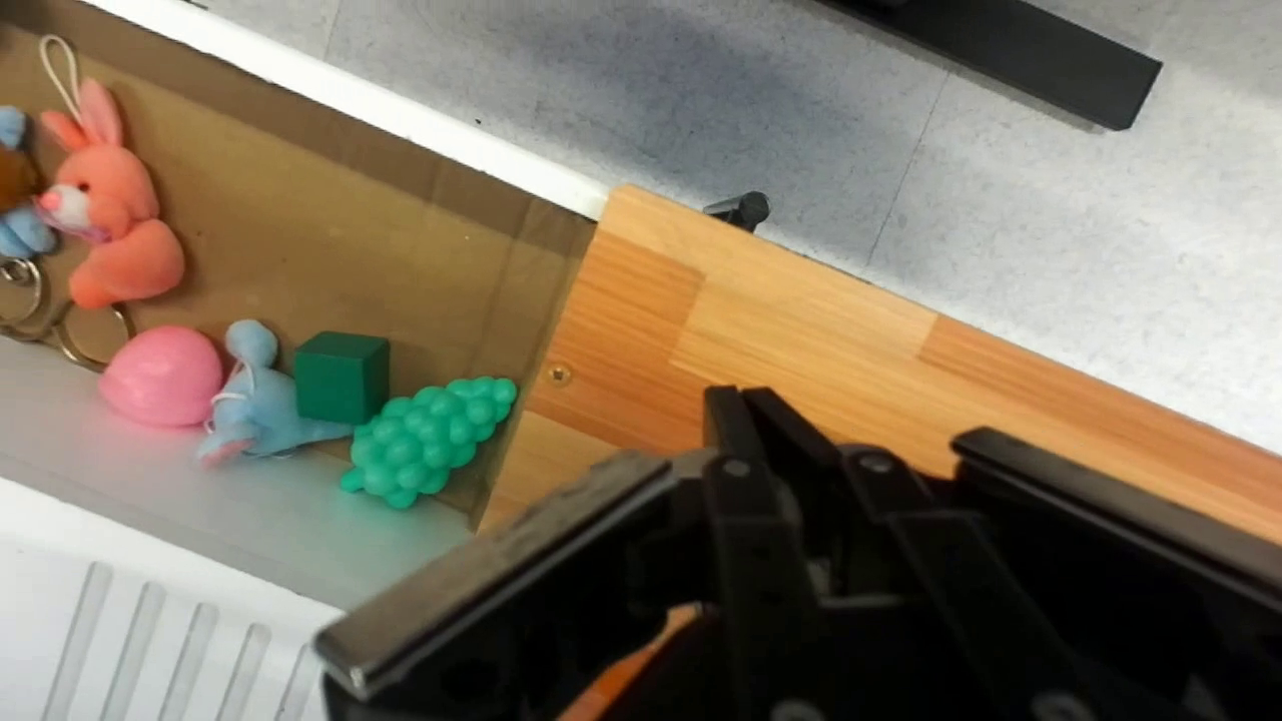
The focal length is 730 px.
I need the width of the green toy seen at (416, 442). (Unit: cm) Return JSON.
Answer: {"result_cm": 3.9}
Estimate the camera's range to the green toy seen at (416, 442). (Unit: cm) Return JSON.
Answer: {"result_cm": 30.2}
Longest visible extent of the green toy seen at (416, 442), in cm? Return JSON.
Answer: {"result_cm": 6.7}
